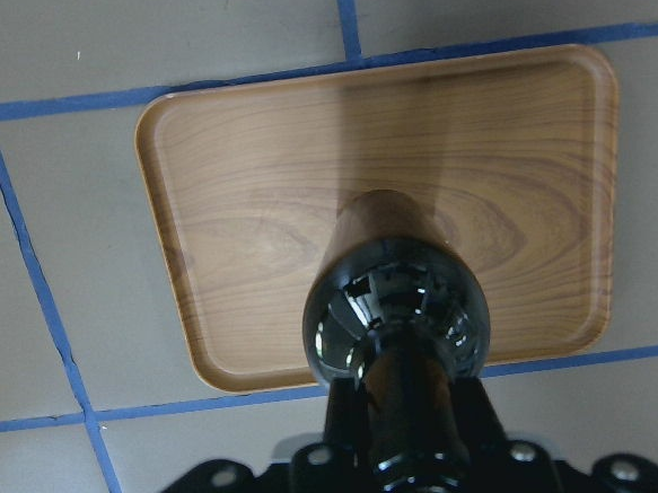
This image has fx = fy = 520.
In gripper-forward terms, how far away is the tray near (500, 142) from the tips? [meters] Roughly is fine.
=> 0.20 m.
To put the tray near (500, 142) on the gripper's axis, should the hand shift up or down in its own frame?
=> Up.
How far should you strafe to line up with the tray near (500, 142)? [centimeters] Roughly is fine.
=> Right 8 cm.
